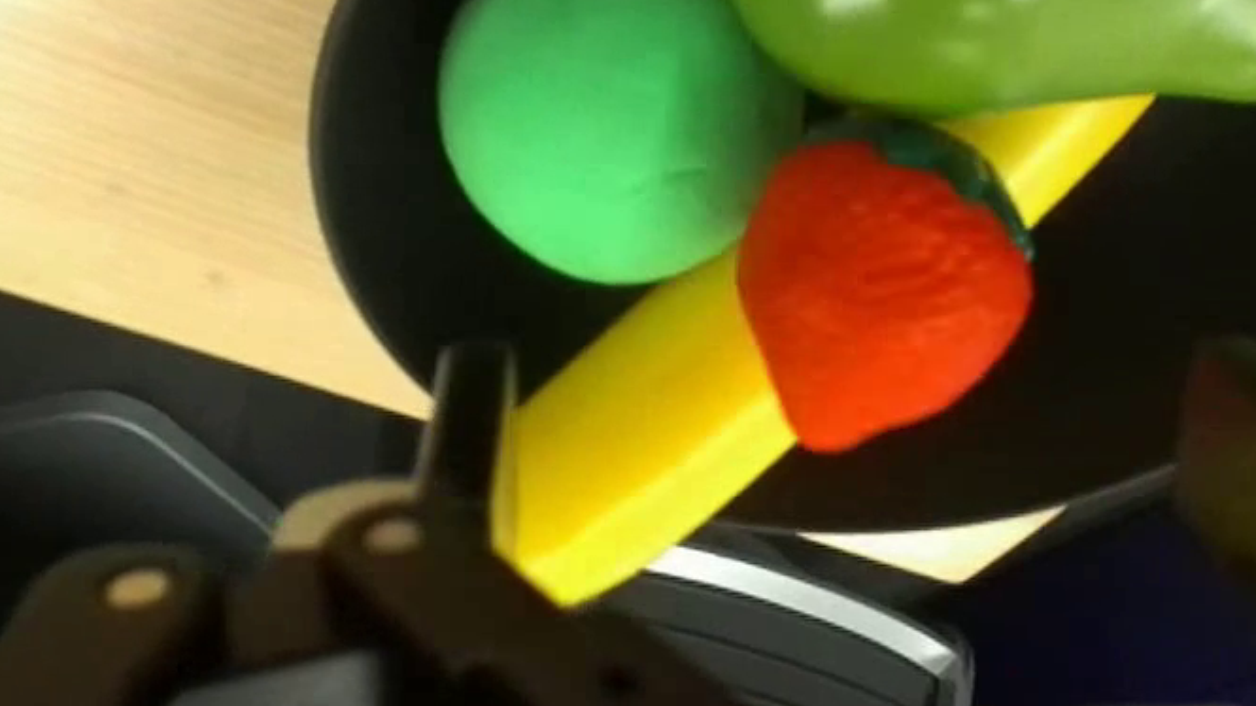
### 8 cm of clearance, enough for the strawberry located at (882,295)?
Yes.

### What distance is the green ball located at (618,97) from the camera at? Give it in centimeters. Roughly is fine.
It's 21 cm away.

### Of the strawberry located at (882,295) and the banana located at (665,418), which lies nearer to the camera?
The strawberry is nearer the lens.

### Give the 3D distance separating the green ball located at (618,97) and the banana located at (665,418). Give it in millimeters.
Approximately 56 mm.

